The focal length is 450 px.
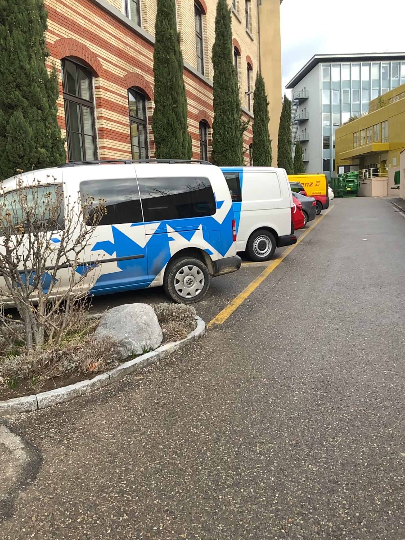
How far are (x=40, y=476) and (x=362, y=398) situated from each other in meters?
2.16

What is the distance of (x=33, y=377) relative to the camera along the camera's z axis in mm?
3402

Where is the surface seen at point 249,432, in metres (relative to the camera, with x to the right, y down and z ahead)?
(0.30, 1.06, 2.82)

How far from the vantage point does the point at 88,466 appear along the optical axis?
8.28 feet

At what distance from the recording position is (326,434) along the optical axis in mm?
2773

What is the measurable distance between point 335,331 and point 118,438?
2492mm

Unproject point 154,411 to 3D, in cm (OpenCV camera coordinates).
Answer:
(-33, 103, 313)

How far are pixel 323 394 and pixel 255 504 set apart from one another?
128 cm

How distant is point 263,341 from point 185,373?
0.95 meters

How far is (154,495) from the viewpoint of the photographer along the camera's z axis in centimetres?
227

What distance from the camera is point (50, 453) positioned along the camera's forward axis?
265 centimetres

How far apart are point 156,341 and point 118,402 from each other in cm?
89

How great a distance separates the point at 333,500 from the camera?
2.21 metres

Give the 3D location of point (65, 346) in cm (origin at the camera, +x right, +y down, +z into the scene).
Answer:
(-110, 66, 363)

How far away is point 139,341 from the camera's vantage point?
3961 millimetres

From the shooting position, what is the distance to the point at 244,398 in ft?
10.7

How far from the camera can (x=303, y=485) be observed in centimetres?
232
